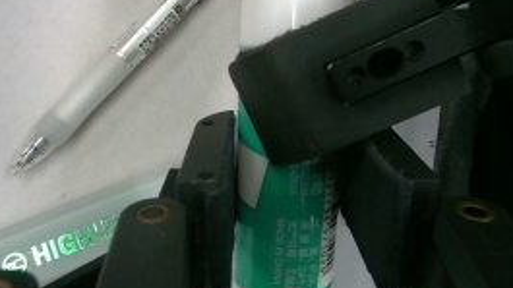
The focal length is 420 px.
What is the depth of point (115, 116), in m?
0.159
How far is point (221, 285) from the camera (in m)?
0.073
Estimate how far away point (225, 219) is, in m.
0.071
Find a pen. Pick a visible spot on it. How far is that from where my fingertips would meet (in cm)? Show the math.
Where the fingertips would meet: at (289, 144), depth ≈ 11.4 cm
Pen: at (142, 39), depth ≈ 15.6 cm
Ahead = object depth - fingertip depth = 15.6 - 11.4 = 4.2 cm
Right of the fingertips ≈ -5.1 cm
Down from the fingertips ≈ -3.6 cm
Straight-line distance = sqrt(ahead^2 + right^2 + down^2) = sqrt(4.2^2 + (-5.1)^2 + (-3.6)^2) = 7.5 cm
